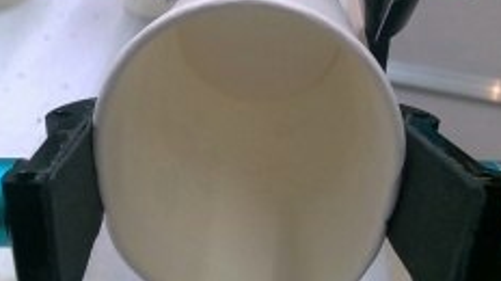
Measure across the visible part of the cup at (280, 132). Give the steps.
Actual size ≈ 5.8 cm
Opposite edges: (96, 132), (402, 132)
Size in the image = 402 − 96 = 306 px
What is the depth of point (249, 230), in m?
0.117
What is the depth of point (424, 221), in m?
0.083
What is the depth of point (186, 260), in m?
0.105
